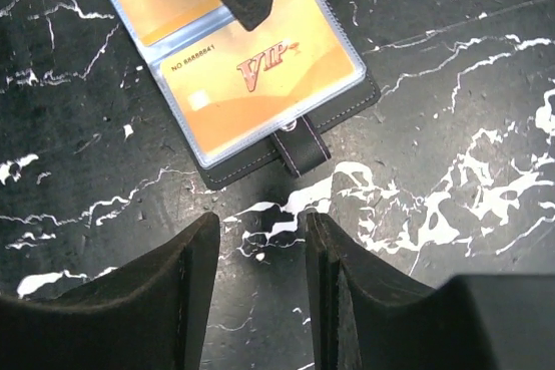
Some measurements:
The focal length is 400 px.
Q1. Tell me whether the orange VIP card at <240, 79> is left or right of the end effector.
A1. left

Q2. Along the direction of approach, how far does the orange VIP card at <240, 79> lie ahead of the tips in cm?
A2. 8 cm

